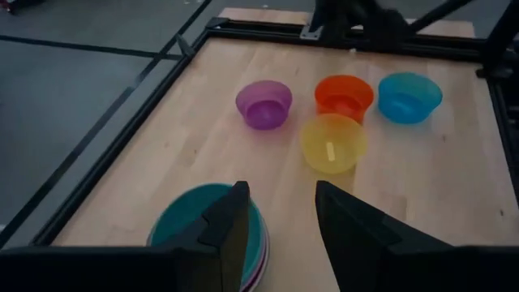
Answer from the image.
breadth of the purple bowl near x=263, y=98 (m): 0.11
the yellow bowl near x=334, y=143_width (m): 0.12
